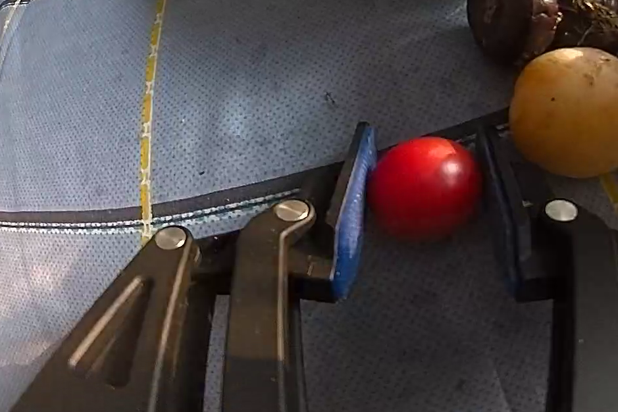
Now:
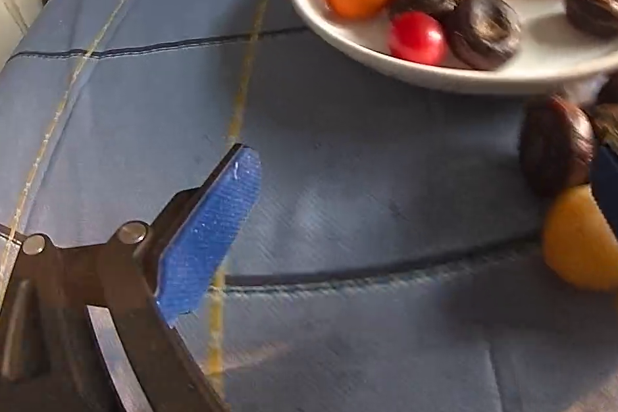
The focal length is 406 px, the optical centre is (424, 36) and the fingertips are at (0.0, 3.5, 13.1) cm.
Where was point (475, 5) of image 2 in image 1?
out of view
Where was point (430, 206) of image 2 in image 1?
[371, 91]
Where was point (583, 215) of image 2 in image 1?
[553, 79]
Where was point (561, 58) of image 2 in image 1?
out of view
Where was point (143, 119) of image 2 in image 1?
[67, 50]
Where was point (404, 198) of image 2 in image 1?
[340, 86]
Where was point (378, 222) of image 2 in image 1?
[312, 116]
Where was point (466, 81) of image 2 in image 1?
out of view
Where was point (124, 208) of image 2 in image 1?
[52, 150]
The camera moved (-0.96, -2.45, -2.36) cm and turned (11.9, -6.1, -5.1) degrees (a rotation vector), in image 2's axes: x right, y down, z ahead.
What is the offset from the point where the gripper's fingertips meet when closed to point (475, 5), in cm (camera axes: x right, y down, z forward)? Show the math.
Match in image 1: out of view, so can't triangulate
Estimated depth ≈ 20.3 cm
Right of the camera = (x − centre x) × depth / focal length = (475 − 424) × 20.3 / 406 = 2.5 cm
Down from the camera = (y − centre y) × depth / focal length = (5 − 36) × 20.3 / 406 = -1.6 cm
From the fingertips = (right, down, depth) − fingertips = (2.5, -1.6, 20.3) − (0.0, 3.5, 13.1) = (2.5, -5.1, 7.2) cm
Between the fingers? no
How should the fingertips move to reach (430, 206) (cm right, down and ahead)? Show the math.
Match in image 1: (371, 91)
Lens distortion: too large to triangulate
Estimated depth ≈ 16.1 cm
Right of the camera ≈ 0.3 cm
Down from the camera ≈ 7.2 cm
From the fingertips = (right, down, depth) − fingertips = (0.3, 7.2, 16.1) − (0.0, 3.5, 13.1) = (0.3, 3.7, 3.0) cm
Between the fingers? no
